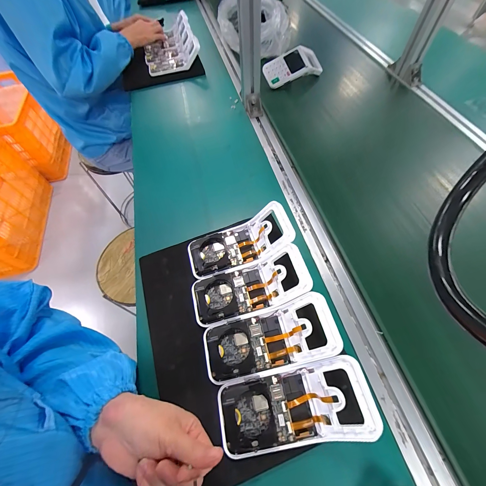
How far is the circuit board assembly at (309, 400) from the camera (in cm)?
26.1
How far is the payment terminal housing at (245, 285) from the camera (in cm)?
34.9
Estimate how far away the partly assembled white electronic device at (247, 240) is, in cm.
38.4
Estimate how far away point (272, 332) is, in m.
0.266
